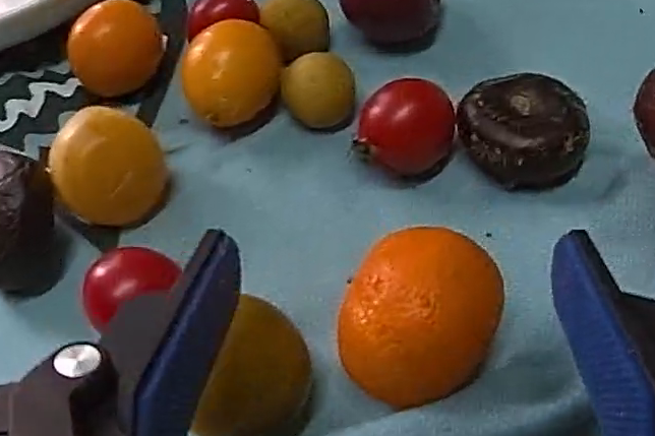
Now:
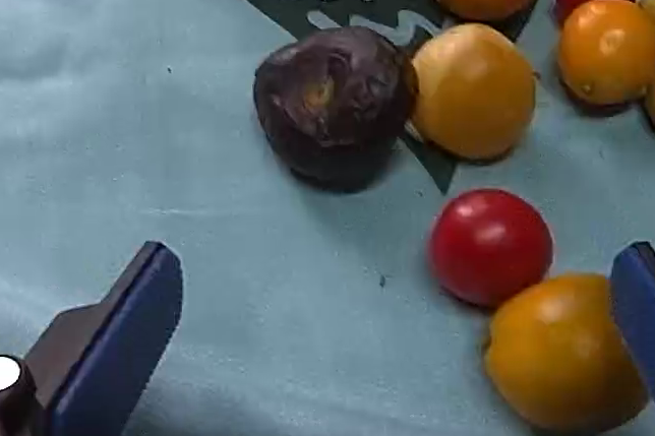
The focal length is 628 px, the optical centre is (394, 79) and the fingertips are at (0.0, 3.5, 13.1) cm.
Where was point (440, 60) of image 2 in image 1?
[58, 153]
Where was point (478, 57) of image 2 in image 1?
[86, 137]
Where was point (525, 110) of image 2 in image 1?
[152, 162]
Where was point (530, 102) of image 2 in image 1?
[156, 152]
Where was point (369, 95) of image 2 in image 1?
[7, 208]
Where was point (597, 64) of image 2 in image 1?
[210, 91]
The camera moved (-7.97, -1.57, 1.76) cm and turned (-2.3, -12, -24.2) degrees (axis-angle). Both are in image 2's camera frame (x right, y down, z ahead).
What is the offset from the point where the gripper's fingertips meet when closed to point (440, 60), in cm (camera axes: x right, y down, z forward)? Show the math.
Match in image 1: (58, 153)
Lens distortion: too large to triangulate
Depth ≈ 17.7 cm
Right of the camera = (x - centre x) * depth / focal length = (440 - 394) * 17.7 / 628 = 1.3 cm
Down from the camera = (y - centre y) * depth / focal length = (60 - 79) * 17.7 / 628 = -0.5 cm
Offset = (right, down, depth) - fingertips = (1.3, -0.5, 17.7) - (0.0, 3.5, 13.1) = (1.3, -4.0, 4.6) cm
Would the fingertips close on that exact spot? no
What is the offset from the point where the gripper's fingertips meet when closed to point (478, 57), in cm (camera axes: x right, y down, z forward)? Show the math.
Match in image 1: (86, 137)
Lens distortion: too large to triangulate
Depth ≈ 17.6 cm
Right of the camera = (x - centre x) * depth / focal length = (478 - 394) * 17.6 / 628 = 2.4 cm
Down from the camera = (y - centre y) * depth / focal length = (57 - 79) * 17.6 / 628 = -0.6 cm
Offset = (right, down, depth) - fingertips = (2.4, -0.6, 17.6) - (0.0, 3.5, 13.1) = (2.4, -4.1, 4.5) cm
Would the fingertips close on that exact spot? no
